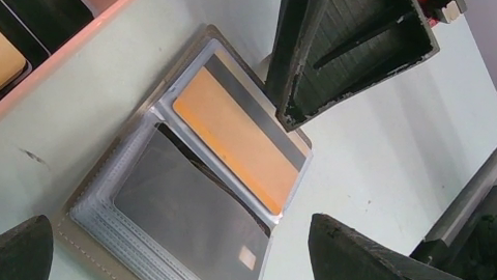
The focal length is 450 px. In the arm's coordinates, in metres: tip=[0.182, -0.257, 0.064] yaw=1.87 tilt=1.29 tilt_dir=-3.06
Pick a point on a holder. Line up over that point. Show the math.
Holder: at (95, 228)
Going straight down, the gripper lands at: (120, 243)
Gap right in the image ≈ -0.010 m
Gap up in the image ≈ 0.005 m
Image right, in the arm's axes = (cos(yaw), sin(yaw)) = (cos(1.87), sin(1.87)) = (-0.295, 0.956)
Image up, in the arm's axes = (-sin(yaw), cos(yaw)) = (-0.956, -0.295)
Move = gap right * image right + gap up * image up = -0.010 * (-0.295, 0.956) + 0.005 * (-0.956, -0.295) = (-0.002, -0.011) m
Goal = tip + move = (0.182, -0.257) + (-0.002, -0.011) = (0.180, -0.268) m
Length of the move = sqrt((-0.002)^2 + (-0.011)^2) = 0.011 m
Lined up before the move (within 0.02 m)? 0.011 < 0.02, so yes
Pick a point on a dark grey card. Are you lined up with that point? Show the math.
Dark grey card: at (188, 218)
Going straight down, the gripper lands at: (120, 243)
Gap right in the image ≈ 0.033 m
Gap up in the image ≈ 0.014 m
Image right, in the arm's axes = (cos(yaw), sin(yaw)) = (cos(1.87), sin(1.87)) = (-0.295, 0.956)
Image up, in the arm's axes = (-sin(yaw), cos(yaw)) = (-0.956, -0.295)
Move = gap right * image right + gap up * image up = 0.033 * (-0.295, 0.956) + 0.014 * (-0.956, -0.295) = (-0.023, 0.027) m
Goal = tip + move = (0.182, -0.257) + (-0.023, 0.027) = (0.159, -0.230) m
Length of the move = sqrt((-0.023)^2 + 0.027^2) = 0.035 m
Lined up (within 0.02 m)? 0.035 >= 0.02, so no
